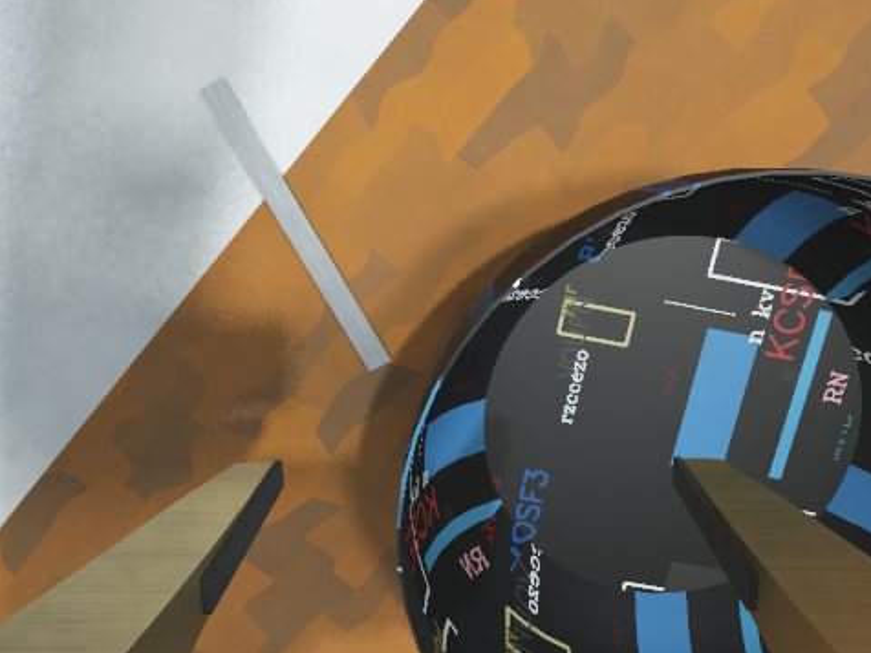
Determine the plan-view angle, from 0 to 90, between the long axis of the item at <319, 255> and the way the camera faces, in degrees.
approx. 33 deg

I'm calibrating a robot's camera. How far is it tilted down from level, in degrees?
approx. 76 deg

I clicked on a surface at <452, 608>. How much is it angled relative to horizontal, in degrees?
approx. 79 deg

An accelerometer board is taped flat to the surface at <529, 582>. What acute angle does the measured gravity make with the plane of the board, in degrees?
approx. 36 deg

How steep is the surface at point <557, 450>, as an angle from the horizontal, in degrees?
approx. 0 deg

